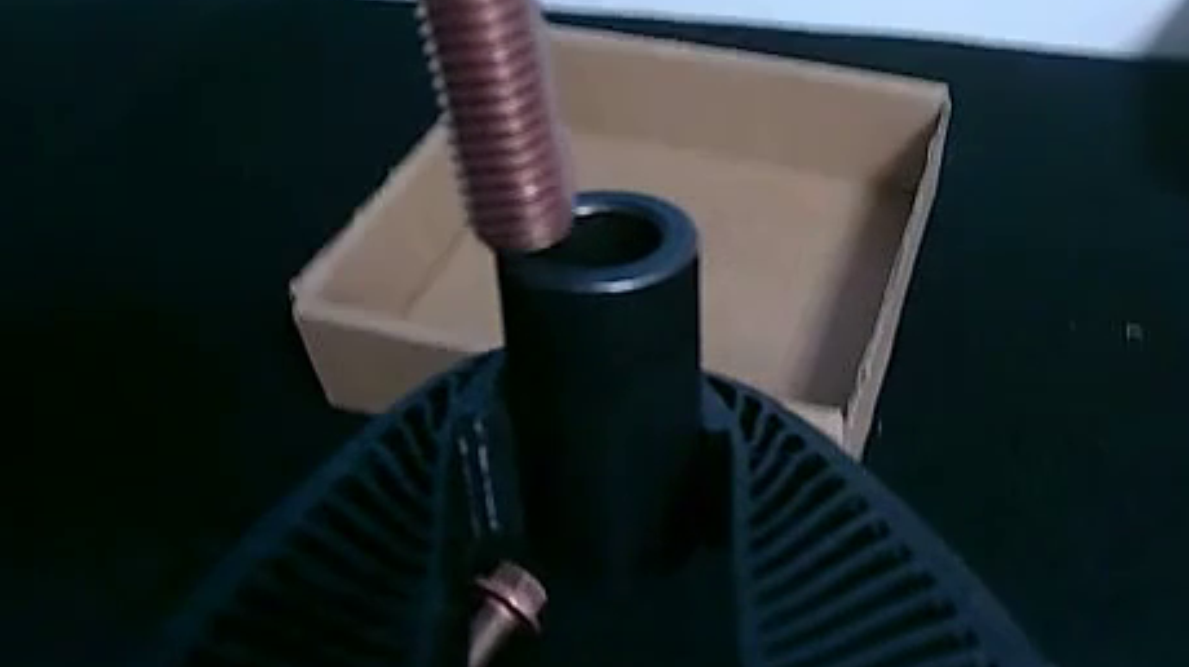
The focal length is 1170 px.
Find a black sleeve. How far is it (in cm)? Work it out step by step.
Location: (603, 363)
Endpoints: (592, 192), (621, 576)
Apparent size = sqrt((621 - 592)**2 + (576 - 192)**2) = 385 px
Actual size ~ 3.9 cm
Distance = focal length * actual size / apparent size = 1170 * 3.9 / 385 = 11.9 cm
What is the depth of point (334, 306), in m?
0.329
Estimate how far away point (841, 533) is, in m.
0.100
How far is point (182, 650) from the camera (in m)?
0.083
